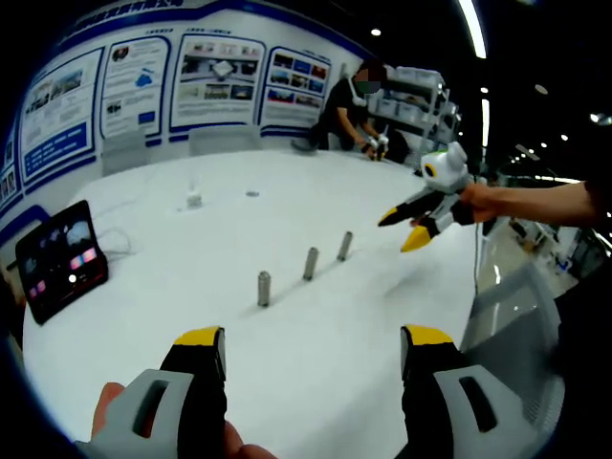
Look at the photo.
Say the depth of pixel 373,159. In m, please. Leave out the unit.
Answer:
1.46
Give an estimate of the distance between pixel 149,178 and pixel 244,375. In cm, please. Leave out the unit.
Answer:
75
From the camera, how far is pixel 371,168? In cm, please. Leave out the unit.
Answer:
114
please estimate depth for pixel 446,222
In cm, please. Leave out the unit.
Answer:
25
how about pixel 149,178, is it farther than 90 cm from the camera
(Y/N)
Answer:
N
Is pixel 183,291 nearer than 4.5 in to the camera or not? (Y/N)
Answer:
N
